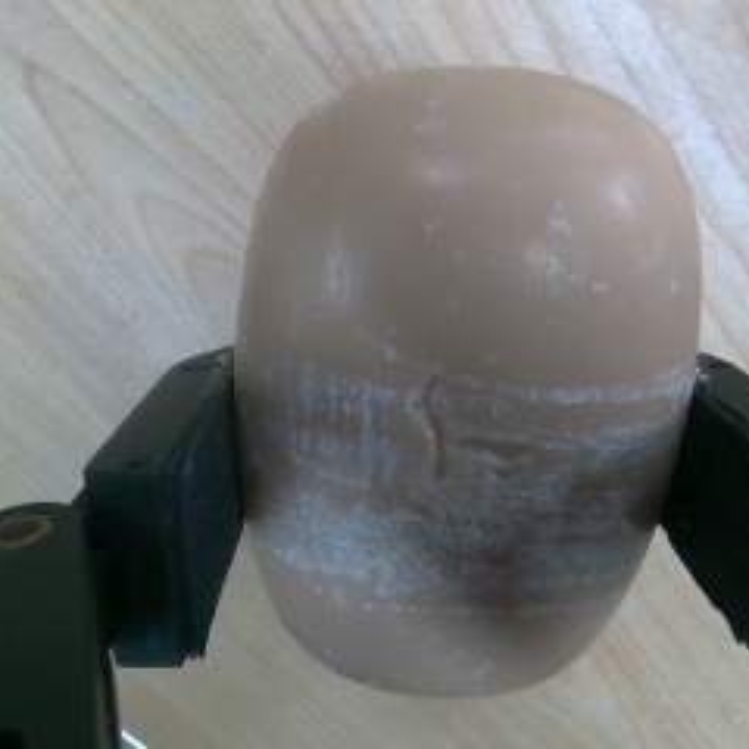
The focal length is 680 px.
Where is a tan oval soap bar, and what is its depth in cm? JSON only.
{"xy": [466, 351], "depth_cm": 7.2}
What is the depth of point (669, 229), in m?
0.073
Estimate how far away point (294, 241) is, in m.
0.074
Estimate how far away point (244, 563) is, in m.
0.181
